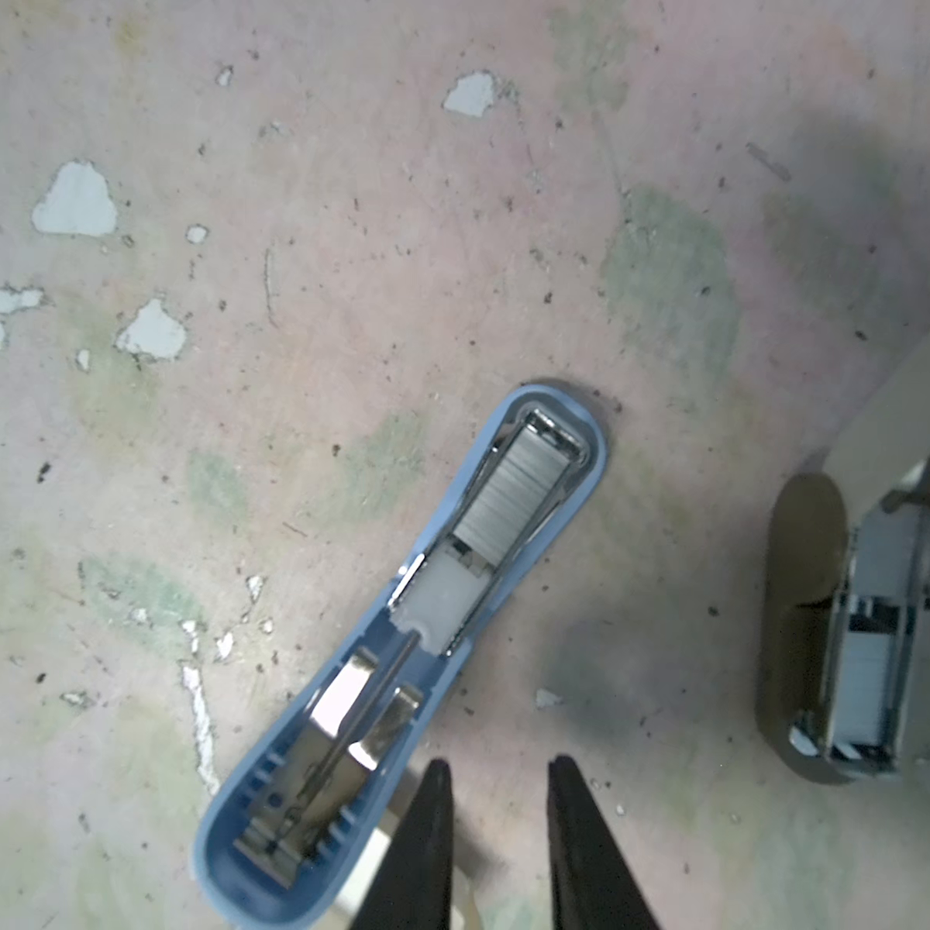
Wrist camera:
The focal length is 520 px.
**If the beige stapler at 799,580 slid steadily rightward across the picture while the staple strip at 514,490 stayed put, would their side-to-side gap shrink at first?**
no

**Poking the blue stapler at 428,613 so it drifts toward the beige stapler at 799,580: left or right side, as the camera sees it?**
left

